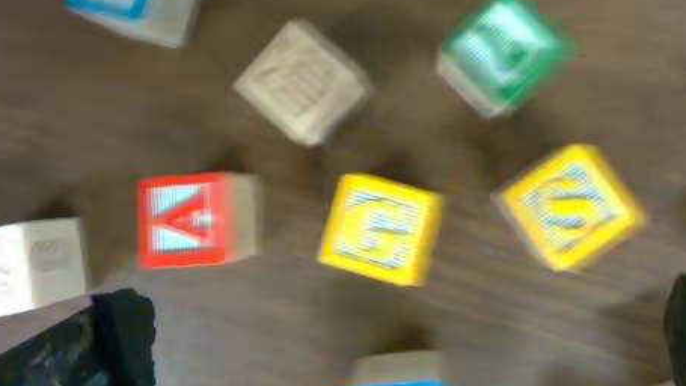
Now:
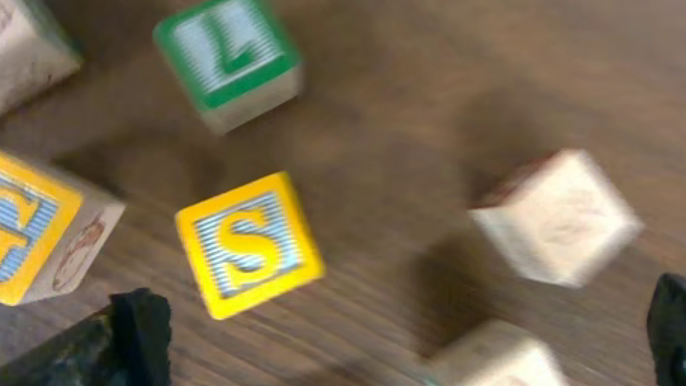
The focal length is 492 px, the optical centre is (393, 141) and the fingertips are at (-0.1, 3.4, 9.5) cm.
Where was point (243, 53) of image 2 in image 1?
[515, 47]
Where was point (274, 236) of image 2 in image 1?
[589, 196]
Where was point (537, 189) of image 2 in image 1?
out of view
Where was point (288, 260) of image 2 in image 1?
[605, 213]
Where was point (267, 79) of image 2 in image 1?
[546, 64]
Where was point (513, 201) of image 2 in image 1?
out of view
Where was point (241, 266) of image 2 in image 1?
[569, 225]
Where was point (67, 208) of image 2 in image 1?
[425, 208]
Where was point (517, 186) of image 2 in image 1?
out of view
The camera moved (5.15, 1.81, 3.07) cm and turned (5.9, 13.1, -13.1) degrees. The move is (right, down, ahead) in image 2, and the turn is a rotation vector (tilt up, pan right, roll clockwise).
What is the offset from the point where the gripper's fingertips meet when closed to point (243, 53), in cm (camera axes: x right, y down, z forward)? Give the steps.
In image 1: (515, 47)
Lens distortion: small
With the camera's turn undone = (515, 47) rotated by (-5.9, -13.1, 13.1) degrees = (412, 117)
Shift in x = 412 - 243 = 169 px
Pixels from centre = 412 - 393 = 19 px
Depth = (focal length * move right - pixels from centre * move ahead) / shift = (492 * 5.15 - 19 * 3.07) / 169 = (2533.8 - 58.33) / 169 = 2475.47 / 169 = 14.6 cm
Right of the camera = (x - centre x) * depth / focal length = (243 - 393) * 14.6 / 492 = -4.5 cm
Down from the camera = (y - centre y) * depth / focal length = (53 - 141) * 14.6 / 492 = -2.6 cm
From the fingertips = (right, down, depth) - fingertips = (-4.5, -2.6, 14.6) - (-0.1, 3.4, 9.5) = (-4.4, -6.0, 5.1) cm
Between the fingers? no
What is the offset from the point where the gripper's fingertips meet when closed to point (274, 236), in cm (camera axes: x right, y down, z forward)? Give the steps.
In image 1: (589, 196)
Lens distortion: small
With the camera's turn undone = (589, 196) rotated by (-5.9, -13.1, 13.1) degrees = (449, 272)
Shift in x = 449 - 274 = 175 px
Pixels from centre = 449 - 393 = 56 px
Depth = (focal length * move right - pixels from centre * move ahead) / shift = (492 * 5.15 - 56 * 3.07) / 175 = (2533.8 - 171.92) / 175 = 2361.88 / 175 = 13.5 cm
Right of the camera = (x - centre x) * depth / focal length = (274 - 393) * 13.5 / 492 = -3.3 cm
Down from the camera = (y - centre y) * depth / focal length = (236 - 141) * 13.5 / 492 = 2.6 cm
From the fingertips = (right, down, depth) - fingertips = (-3.3, 2.6, 13.5) - (-0.1, 3.4, 9.5) = (-3.2, -0.8, 4.0) cm
Between the fingers? no
